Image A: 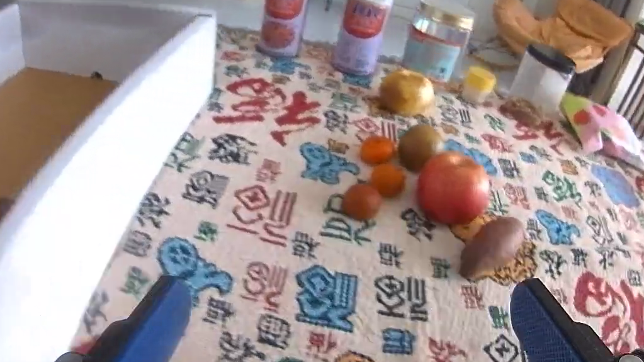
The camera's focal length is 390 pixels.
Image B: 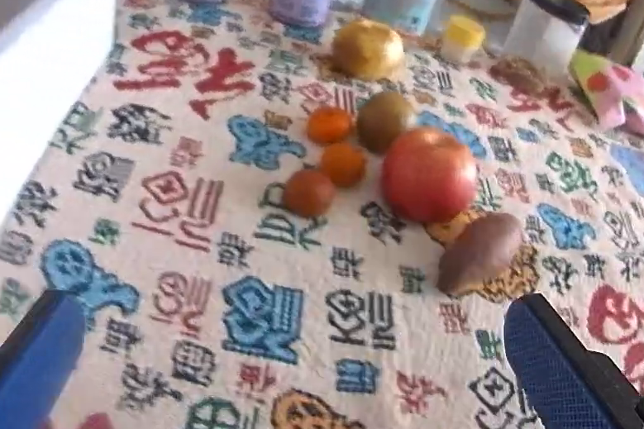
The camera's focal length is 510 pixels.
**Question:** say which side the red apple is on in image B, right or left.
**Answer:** right

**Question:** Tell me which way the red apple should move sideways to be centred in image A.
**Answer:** left

